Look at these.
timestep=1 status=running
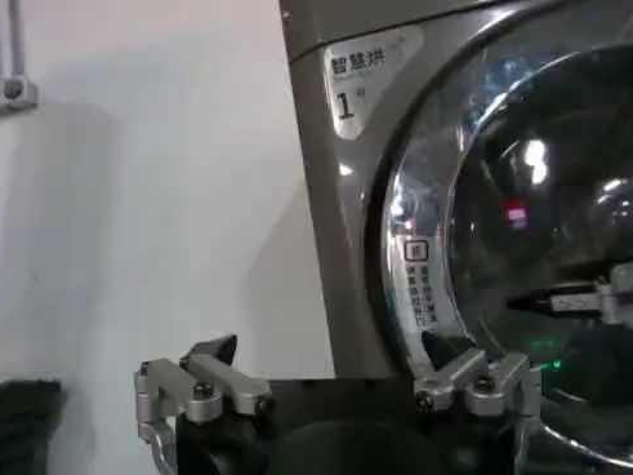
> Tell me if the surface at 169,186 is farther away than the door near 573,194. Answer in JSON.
{"result": true}
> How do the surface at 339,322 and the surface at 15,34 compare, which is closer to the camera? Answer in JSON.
{"result": "surface at 339,322"}
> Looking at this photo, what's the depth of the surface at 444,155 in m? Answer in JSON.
{"result_m": 0.468}
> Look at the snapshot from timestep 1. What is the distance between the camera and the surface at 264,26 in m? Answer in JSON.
{"result_m": 1.369}
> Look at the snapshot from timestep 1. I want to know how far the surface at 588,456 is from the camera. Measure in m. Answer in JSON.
{"result_m": 0.414}
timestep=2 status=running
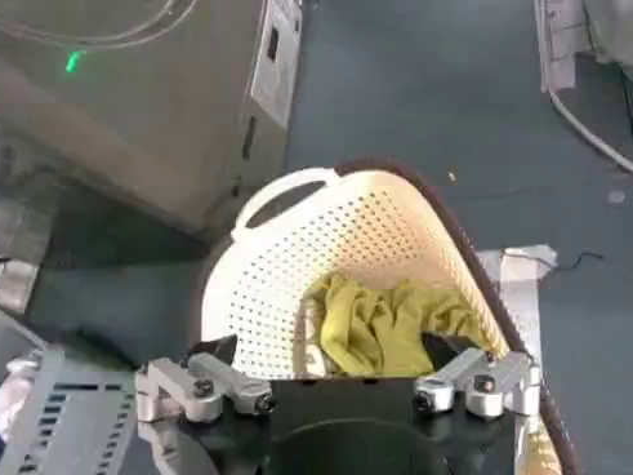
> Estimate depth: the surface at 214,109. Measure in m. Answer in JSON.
{"result_m": 0.577}
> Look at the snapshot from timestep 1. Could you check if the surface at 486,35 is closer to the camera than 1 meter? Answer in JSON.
{"result": true}
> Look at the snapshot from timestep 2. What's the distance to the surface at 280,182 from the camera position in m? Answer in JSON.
{"result_m": 0.395}
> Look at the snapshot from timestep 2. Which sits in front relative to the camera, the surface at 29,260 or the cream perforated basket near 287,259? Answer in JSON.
{"result": "cream perforated basket near 287,259"}
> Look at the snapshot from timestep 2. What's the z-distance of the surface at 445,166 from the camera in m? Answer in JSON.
{"result_m": 0.558}
